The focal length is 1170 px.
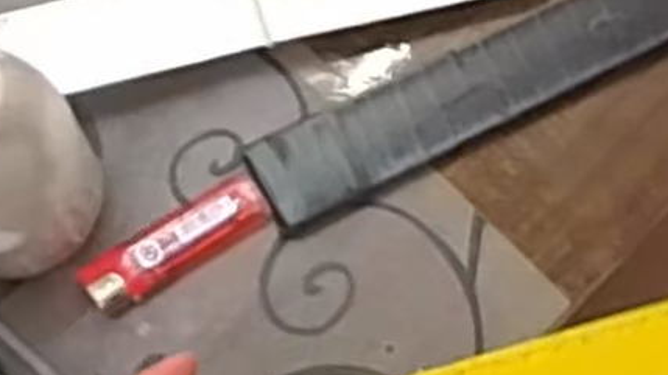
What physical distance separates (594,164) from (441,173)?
0.067m

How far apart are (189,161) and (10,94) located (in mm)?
117

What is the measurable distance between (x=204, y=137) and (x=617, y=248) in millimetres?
183

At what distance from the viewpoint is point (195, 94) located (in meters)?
0.510

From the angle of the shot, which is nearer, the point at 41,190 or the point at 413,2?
the point at 41,190

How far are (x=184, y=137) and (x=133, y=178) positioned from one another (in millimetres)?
28

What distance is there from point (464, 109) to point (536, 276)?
77 millimetres

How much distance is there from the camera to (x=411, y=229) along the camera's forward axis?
49.3cm

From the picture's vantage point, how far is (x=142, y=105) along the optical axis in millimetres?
507

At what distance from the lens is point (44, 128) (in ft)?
1.346

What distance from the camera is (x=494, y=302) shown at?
1.591ft

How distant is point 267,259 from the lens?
0.490 metres

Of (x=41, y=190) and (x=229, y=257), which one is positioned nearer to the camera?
(x=41, y=190)

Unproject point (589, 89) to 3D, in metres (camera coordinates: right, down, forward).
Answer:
(0.113, -0.043, 0.511)

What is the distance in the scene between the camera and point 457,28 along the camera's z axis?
0.523 meters

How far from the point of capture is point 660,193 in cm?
49.8

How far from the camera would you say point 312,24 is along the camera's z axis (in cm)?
50.7

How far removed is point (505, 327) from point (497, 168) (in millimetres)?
69

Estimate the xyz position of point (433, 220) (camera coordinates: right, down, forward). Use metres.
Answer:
(0.042, 0.014, 0.494)

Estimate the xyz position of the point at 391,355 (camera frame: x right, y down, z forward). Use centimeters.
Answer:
(2.4, 6.9, 47.8)

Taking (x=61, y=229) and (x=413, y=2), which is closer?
(x=61, y=229)
